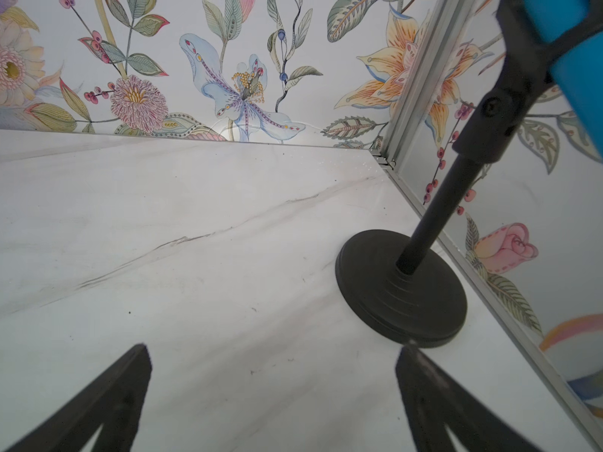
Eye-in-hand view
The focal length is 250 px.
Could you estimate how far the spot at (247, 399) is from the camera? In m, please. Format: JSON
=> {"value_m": 0.166}
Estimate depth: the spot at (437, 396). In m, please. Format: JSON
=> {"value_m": 0.080}
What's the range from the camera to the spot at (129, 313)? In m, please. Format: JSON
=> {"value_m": 0.186}
